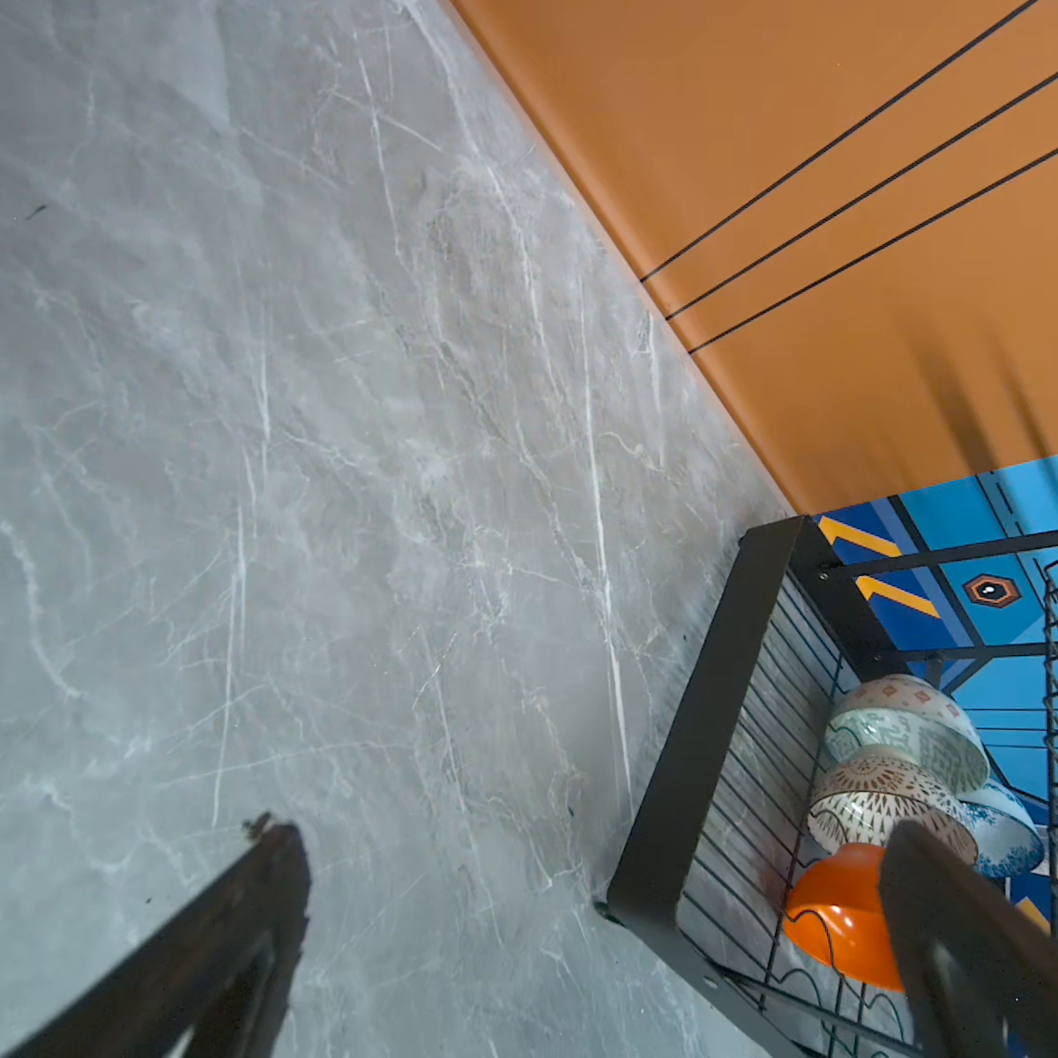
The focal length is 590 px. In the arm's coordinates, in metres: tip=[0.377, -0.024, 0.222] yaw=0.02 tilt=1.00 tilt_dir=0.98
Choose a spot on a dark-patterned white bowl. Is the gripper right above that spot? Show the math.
Dark-patterned white bowl: pixel (873, 805)
Where the gripper would land: (248, 774)
Error right in the picture ~ 0.380 m
Error up in the picture ~ -0.039 m
Picture right, in the arm's axes = (cos(yaw), sin(yaw)) = (cos(0.02), sin(0.02)) = (1.000, 0.020)
Picture up, in the arm's axes = (-sin(yaw), cos(yaw)) = (-0.020, 1.000)
Move = error right * picture right + error up * picture up = 0.380 * (1.000, 0.020) + (-0.039) * (-0.020, 1.000) = (0.381, -0.031) m
Goal = tip + move = (0.377, -0.024) + (0.381, -0.031) = (0.758, -0.055) m
Distance to move = sqrt(0.381**2 + (-0.031)**2) = 0.382 m
Lined up (within 0.02 m)? 0.382 >= 0.02, so no
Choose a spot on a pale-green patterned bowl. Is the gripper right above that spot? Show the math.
Pale-green patterned bowl: pixel (905, 733)
Where the gripper would land: (248, 774)
Error right in the picture ~ 0.420 m
Error up in the picture ~ 0.006 m
Picture right, in the arm's axes = (cos(yaw), sin(yaw)) = (cos(0.02), sin(0.02)) = (1.000, 0.020)
Picture up, in the arm's axes = (-sin(yaw), cos(yaw)) = (-0.020, 1.000)
Move = error right * picture right + error up * picture up = 0.420 * (1.000, 0.020) + 0.006 * (-0.020, 1.000) = (0.420, 0.014) m
Goal = tip + move = (0.377, -0.024) + (0.420, 0.014) = (0.797, -0.010) m
Distance to move = sqrt(0.420**2 + 0.014**2) = 0.420 m
Lined up (within 0.02 m)? 0.420 >= 0.02, so no
